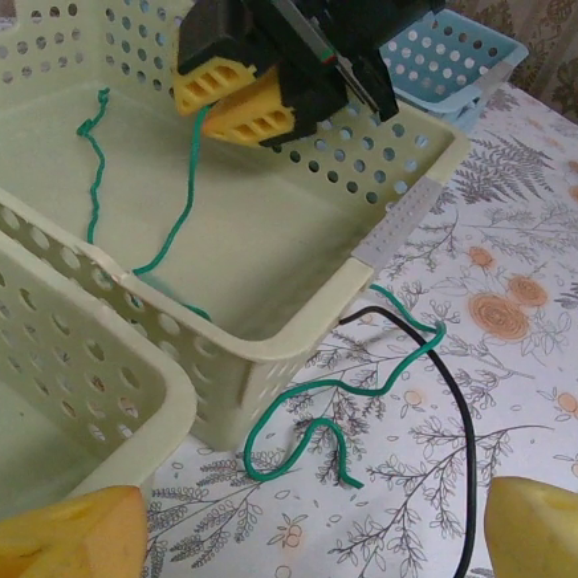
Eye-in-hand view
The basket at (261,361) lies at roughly 6 inches from the camera.
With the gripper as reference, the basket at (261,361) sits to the left.
